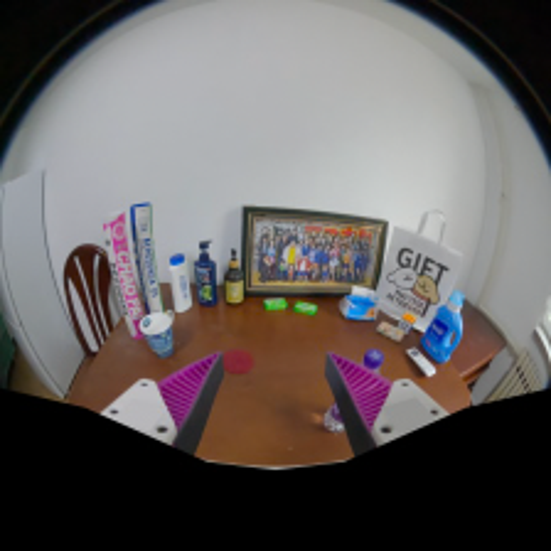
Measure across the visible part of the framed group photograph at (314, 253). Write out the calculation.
Real span ≈ 32.9 cm
Endpoints: (314, 212), (314, 293)
Span in pixels = 293 - 212 = 81 px
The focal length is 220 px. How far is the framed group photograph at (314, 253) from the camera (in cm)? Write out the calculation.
Depth = focal length · real span / span in pixels = 220 · 32.9 / 81 = 89.4 cm
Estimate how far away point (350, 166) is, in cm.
77.0
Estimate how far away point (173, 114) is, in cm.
58.6
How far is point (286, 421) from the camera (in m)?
0.39
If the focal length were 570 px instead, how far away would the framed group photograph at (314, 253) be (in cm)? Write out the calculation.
Depth = focal length · real span / span in pixels = 570 · 32.9 / 81 = 231.5 cm
